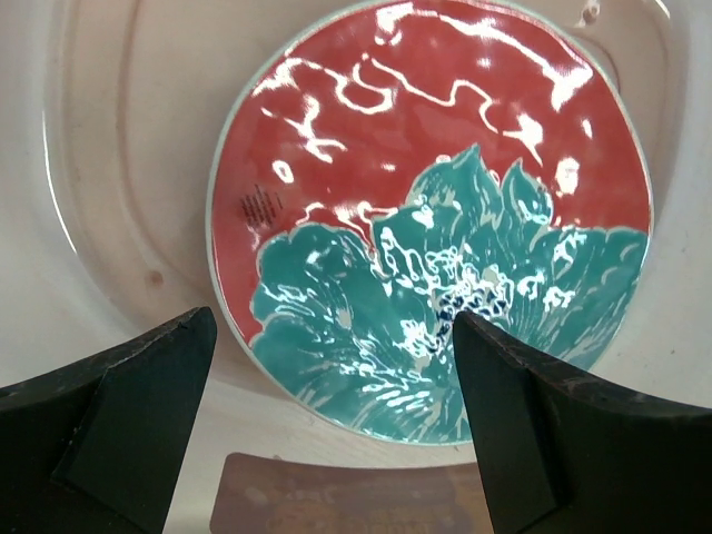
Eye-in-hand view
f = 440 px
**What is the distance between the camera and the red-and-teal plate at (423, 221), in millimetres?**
210mm

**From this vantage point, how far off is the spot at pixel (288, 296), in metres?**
0.20m

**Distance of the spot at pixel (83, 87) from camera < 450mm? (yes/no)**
Yes

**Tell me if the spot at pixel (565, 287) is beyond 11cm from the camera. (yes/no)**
Yes

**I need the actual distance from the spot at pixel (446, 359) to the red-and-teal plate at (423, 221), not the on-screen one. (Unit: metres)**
0.07m

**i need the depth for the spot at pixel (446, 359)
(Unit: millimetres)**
212mm

